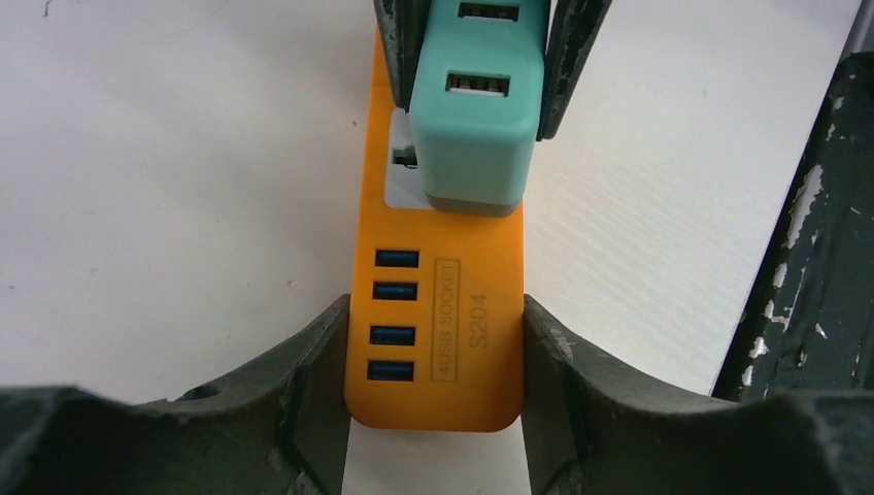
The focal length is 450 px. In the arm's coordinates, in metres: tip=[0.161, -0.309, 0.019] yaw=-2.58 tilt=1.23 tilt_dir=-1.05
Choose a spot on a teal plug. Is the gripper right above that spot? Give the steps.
Teal plug: pixel (477, 88)
Going straight down, the gripper lands at: (437, 304)
Gap right in the image ≈ 0.002 m
Gap up in the image ≈ 0.028 m
Image right, in the arm's axes = (cos(yaw), sin(yaw)) = (cos(-2.58), sin(-2.58)) = (-0.846, -0.533)
Image up, in the arm's axes = (-sin(yaw), cos(yaw)) = (0.533, -0.846)
Move = gap right × image right + gap up × image up = 0.002 × (-0.846, -0.533) + 0.028 × (0.533, -0.846) = (0.013, -0.025) m
Target = tip + move = (0.161, -0.309) + (0.013, -0.025) = (0.174, -0.334) m
Distance to move = √(0.013² + (-0.025)²) = 0.028 m
Lined up (within 0.02 m)? 0.028 ≥ 0.02, so no
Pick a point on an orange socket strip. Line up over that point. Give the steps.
Orange socket strip: pixel (432, 381)
Going straight down, the gripper lands at: (437, 304)
Gap right in the image ≈ -0.003 m
Gap up in the image ≈ -0.026 m
Image right, in the arm's axes = (cos(yaw), sin(yaw)) = (cos(-2.58), sin(-2.58)) = (-0.846, -0.533)
Image up, in the arm's axes = (-sin(yaw), cos(yaw)) = (0.533, -0.846)
Move = gap right × image right + gap up × image up = -0.003 × (-0.846, -0.533) + (-0.026) × (0.533, -0.846) = (-0.011, 0.024) m
Target = tip + move = (0.161, -0.309) + (-0.011, 0.024) = (0.150, -0.285) m
Distance to move = √((-0.011)² + 0.024²) = 0.026 m
Already lined up (within 0.02 m)? 0.026 ≥ 0.02, so no
